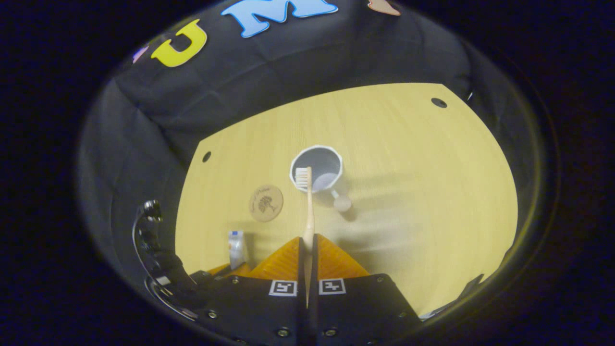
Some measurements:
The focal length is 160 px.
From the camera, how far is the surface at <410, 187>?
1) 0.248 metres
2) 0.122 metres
1
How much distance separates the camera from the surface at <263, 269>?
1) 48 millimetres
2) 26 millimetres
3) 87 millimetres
3
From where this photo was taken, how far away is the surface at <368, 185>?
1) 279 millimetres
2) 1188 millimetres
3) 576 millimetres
1
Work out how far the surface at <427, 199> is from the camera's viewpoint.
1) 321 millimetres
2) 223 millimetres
2
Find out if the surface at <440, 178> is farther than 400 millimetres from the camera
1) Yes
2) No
2
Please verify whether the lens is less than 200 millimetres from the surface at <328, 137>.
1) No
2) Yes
1
